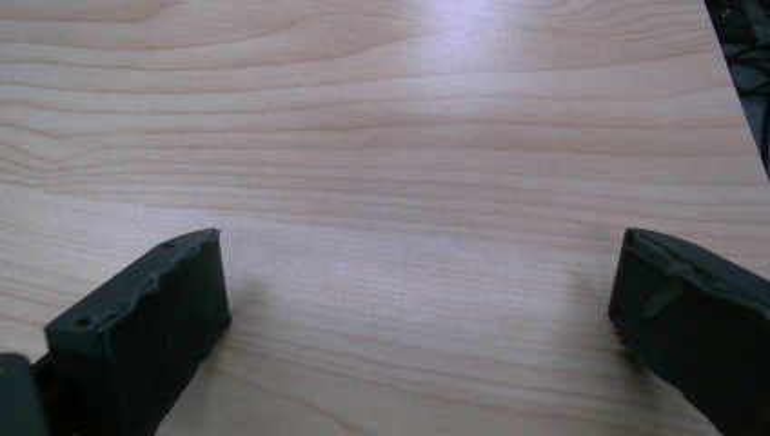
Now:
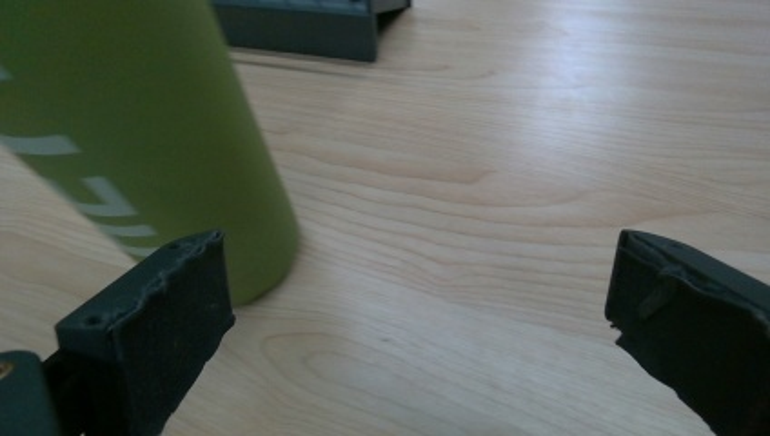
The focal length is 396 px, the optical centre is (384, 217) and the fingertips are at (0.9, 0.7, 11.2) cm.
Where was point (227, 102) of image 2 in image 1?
out of view
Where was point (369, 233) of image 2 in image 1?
out of view
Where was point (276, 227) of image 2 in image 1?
out of view
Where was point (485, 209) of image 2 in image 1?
[150, 55]
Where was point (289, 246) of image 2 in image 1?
out of view
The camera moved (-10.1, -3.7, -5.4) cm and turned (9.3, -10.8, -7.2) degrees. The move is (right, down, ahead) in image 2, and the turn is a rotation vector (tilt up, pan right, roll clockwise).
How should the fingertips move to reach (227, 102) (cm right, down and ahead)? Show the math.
Same point in image 1: out of view, so can't triangulate
Depth ≈ 12.9 cm
Right of the camera = (x - centre x) · depth / focal length = (227 - 384) · 12.9 / 396 = -5.1 cm
Down from the camera = (y - centre y) · depth / focal length = (102 - 217) · 12.9 / 396 = -3.7 cm
From the fingertips = (right, down, depth) - fingertips = (-5.1, -3.7, 12.9) - (0.9, 0.7, 11.2) = (-6.0, -4.4, 1.7) cm
Between the fingers? no
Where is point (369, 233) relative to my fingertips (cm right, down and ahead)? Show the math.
Same point in image 1: out of view, so can't triangulate
Depth ≈ 20.8 cm
Right of the camera = (x - centre x) · depth / focal length = (369 - 384) · 20.8 / 396 = -0.8 cm
Down from the camera = (y - centre y) · depth / focal length = (233 - 217) · 20.8 / 396 = 0.8 cm
From the fingertips = (right, down, depth) - fingertips = (-0.8, 0.8, 20.8) - (0.9, 0.7, 11.2) = (-1.7, 0.1, 9.6) cm
Between the fingers? no
